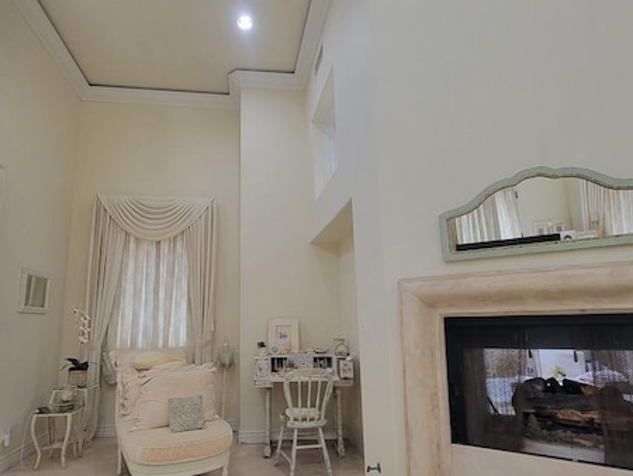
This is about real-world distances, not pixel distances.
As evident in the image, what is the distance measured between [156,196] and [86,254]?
114cm

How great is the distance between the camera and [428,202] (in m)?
2.25

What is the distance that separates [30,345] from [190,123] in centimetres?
334

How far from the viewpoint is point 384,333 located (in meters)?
2.32

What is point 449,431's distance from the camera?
2.04 metres

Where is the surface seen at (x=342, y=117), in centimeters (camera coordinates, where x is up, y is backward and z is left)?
(101, -325, -20)

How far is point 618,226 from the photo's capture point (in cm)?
179

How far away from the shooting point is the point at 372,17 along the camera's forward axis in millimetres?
2656

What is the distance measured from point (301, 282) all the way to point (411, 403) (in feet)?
8.52

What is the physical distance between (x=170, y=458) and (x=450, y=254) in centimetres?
226

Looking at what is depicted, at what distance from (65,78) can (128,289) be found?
8.86ft

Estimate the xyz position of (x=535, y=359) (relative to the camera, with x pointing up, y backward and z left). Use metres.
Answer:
(-0.62, -2.03, -1.10)

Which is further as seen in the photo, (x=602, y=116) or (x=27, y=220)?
(x=27, y=220)

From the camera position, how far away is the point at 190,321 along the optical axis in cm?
449

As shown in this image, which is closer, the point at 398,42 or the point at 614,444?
the point at 614,444

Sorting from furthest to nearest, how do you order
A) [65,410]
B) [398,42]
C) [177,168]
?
[177,168] > [65,410] > [398,42]

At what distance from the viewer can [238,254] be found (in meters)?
4.89

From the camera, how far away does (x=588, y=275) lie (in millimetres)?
1795

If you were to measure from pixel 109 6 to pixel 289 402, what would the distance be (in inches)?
165

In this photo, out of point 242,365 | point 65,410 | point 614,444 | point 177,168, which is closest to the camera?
point 614,444

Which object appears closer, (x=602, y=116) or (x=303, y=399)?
(x=602, y=116)

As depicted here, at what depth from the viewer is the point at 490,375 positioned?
6.90 feet

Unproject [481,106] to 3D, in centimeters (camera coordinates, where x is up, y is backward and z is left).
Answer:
(71, -219, -88)
